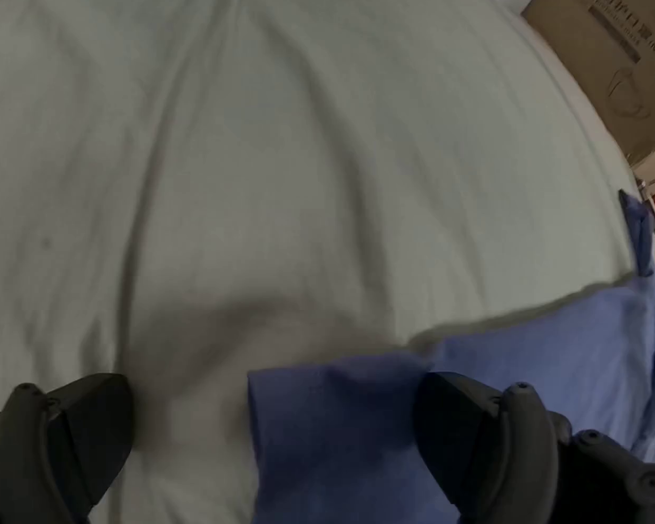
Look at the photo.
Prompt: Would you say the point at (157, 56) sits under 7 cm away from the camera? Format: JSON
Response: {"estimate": false}

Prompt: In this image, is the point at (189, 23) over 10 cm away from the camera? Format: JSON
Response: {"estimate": true}

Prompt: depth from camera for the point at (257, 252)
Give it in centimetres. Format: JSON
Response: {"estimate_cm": 10.2}

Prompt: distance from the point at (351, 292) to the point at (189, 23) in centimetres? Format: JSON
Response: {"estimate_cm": 18.0}

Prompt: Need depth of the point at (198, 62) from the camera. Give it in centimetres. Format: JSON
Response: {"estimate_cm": 12.1}

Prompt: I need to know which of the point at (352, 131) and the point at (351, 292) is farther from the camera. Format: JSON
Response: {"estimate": "point at (352, 131)"}

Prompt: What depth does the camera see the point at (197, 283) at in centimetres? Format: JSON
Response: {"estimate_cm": 9.2}

